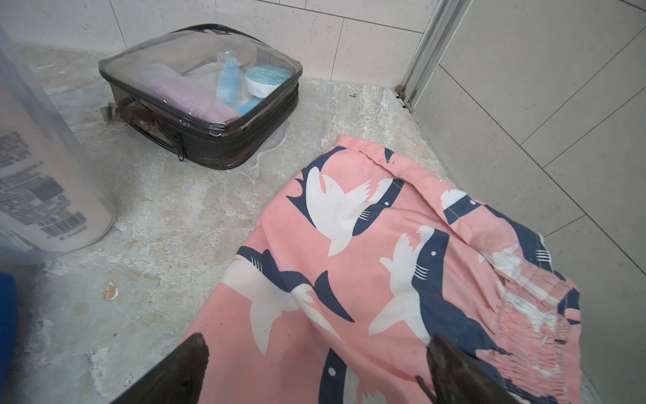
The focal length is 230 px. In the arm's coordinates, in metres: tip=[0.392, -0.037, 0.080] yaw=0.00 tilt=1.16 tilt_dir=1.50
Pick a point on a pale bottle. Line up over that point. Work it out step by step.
Pale bottle: pixel (42, 196)
Going straight down, the gripper lands at: (293, 368)
Error right in the picture ~ -0.145 m
Error up in the picture ~ 0.066 m
Picture right, in the arm's axes = (cos(yaw), sin(yaw)) = (cos(0.00), sin(0.00)) = (1.000, 0.000)
Picture up, in the arm's axes = (-sin(yaw), cos(yaw)) = (0.000, 1.000)
Move = error right * picture right + error up * picture up = -0.145 * (1.000, 0.000) + 0.066 * (0.000, 1.000) = (-0.145, 0.066) m
Goal = tip + move = (0.392, -0.037) + (-0.145, 0.066) = (0.247, 0.029) m
Length of the move = sqrt((-0.145)**2 + 0.066**2) = 0.159 m
Lined up before the move (within 0.02 m)? 0.159 >= 0.02, so no
